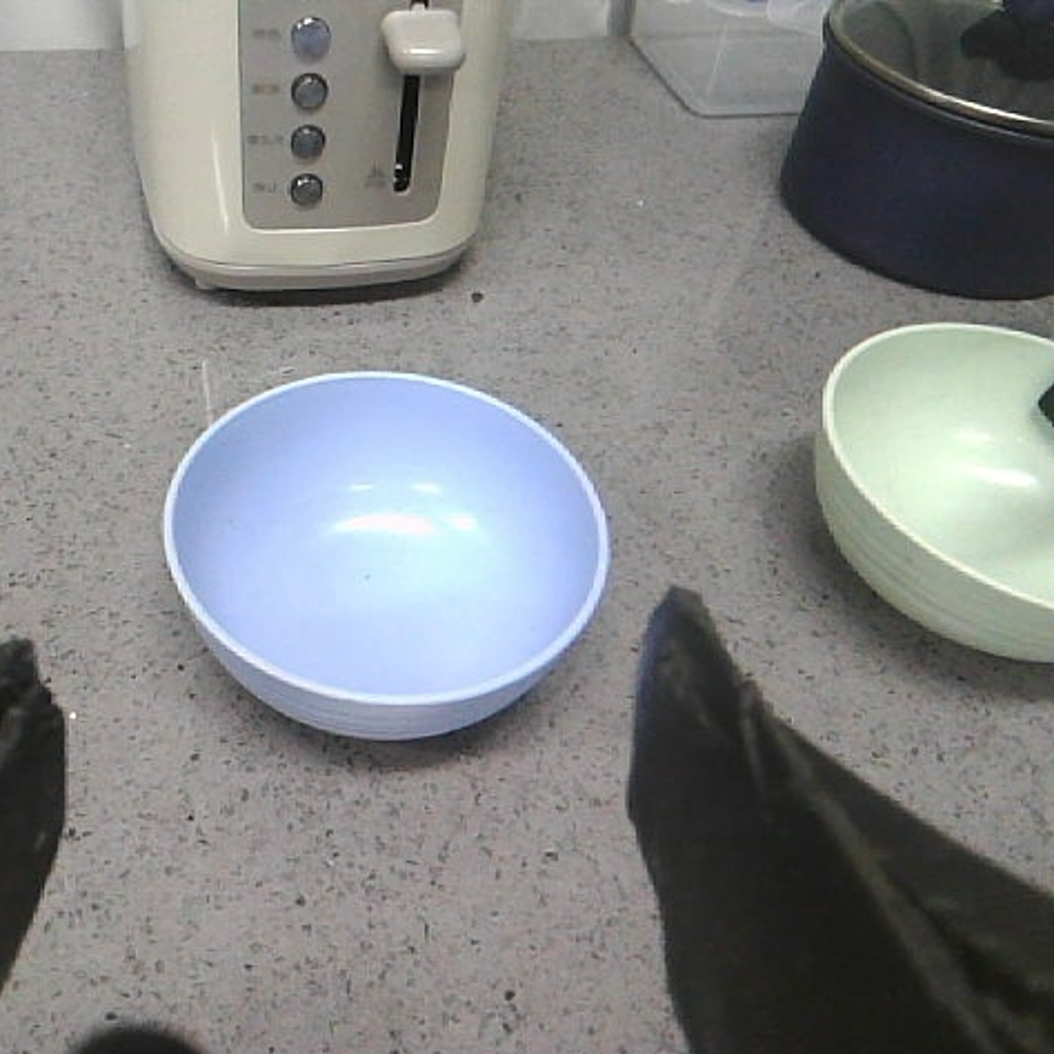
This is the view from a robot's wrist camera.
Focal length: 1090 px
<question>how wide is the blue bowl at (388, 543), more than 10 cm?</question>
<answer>yes</answer>
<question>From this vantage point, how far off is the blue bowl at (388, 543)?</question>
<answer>384 mm</answer>
